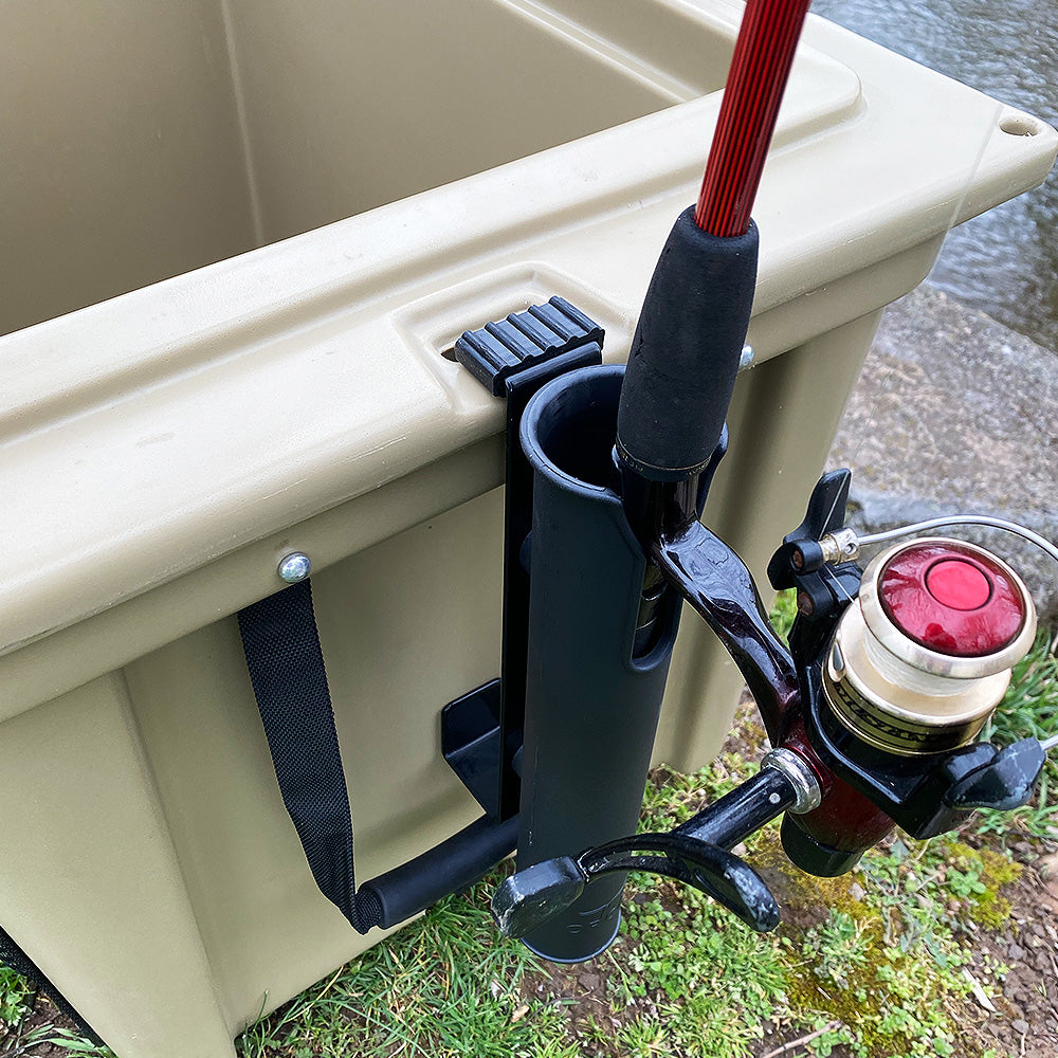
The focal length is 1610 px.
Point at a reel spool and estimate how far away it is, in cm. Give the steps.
Position in the image: (927, 645)
Opposite edges: (863, 741), (992, 554)
Span in pixels = sqrt((992 - 863)^2 + (741 - 554)^2) = 227 px
Physical span ≈ 6.9 cm
Depth = focal length * physical span / span in pixels = 1610 * 6.9 / 227 = 48.9 cm
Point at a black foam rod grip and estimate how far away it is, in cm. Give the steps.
Position in the image: (687, 352)
Opposite edges: (653, 479), (716, 236)
Span in pixels = sqrt((716 - 653)^2 + (479 - 236)^2) = 251 px
Physical span ≈ 7.5 cm
Depth = focal length * physical span / span in pixels = 1610 * 7.5 / 251 = 48.1 cm
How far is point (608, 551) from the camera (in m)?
0.55
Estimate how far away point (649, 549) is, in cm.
54.5
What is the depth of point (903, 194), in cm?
63.2
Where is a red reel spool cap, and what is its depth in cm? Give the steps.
Position in the image: (952, 599)
Opposite edges: (880, 572), (1023, 626)
Span in pixels = sqrt((1023 - 880)^2 + (626 - 572)^2) = 153 px
Physical span ≈ 4.6 cm
Depth = focal length * physical span / span in pixels = 1610 * 4.6 / 153 = 48.4 cm
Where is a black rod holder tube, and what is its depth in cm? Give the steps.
Position in the image: (585, 654)
Opposite edges: (581, 370), (585, 954)
Span in pixels = sqrt((585 - 581)^2 + (954 - 370)^2) = 584 px
Physical span ≈ 21.9 cm
Depth = focal length * physical span / span in pixels = 1610 * 21.9 / 584 = 60.4 cm
